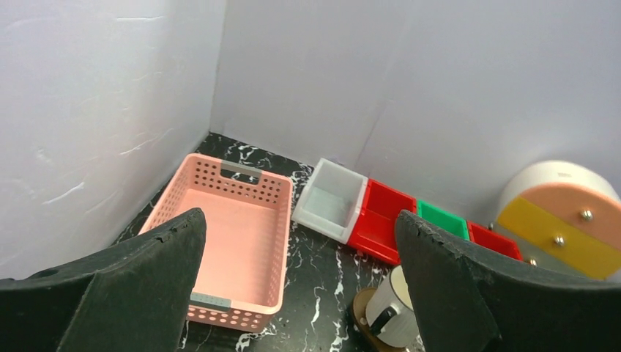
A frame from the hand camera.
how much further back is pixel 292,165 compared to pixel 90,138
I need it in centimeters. 44.2 cm.
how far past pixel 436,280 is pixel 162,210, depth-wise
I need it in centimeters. 39.1 cm.
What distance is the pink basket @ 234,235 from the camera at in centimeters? 58.4 cm.
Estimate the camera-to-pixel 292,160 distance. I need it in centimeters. 84.8 cm.
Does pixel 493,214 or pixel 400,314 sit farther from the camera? Pixel 493,214.
